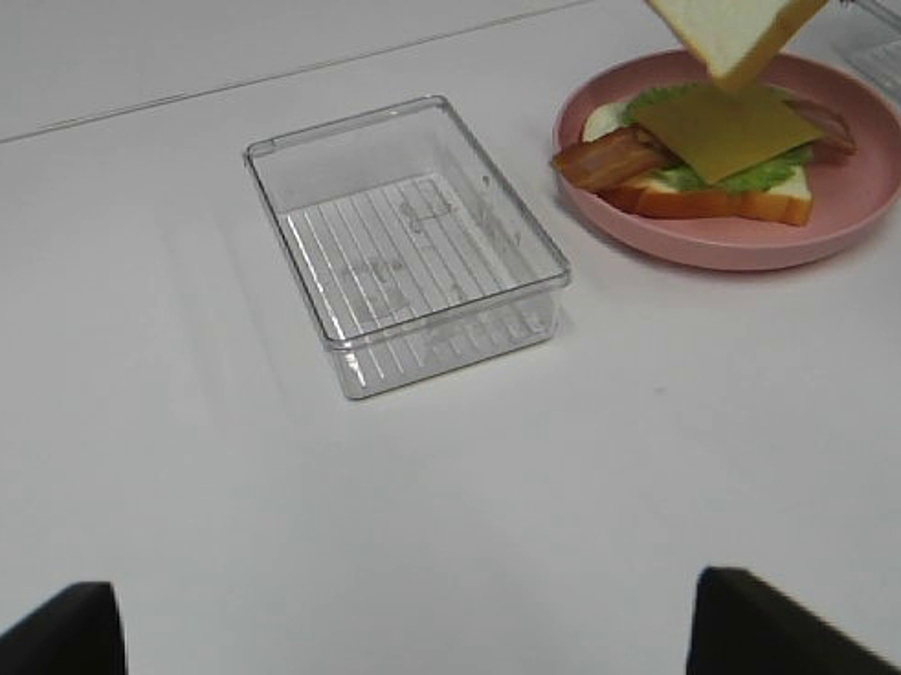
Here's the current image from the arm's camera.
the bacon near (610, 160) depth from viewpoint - 21.1 in
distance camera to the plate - 21.5 in
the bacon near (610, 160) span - 2.3 in
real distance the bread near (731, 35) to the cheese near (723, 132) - 3.9 in
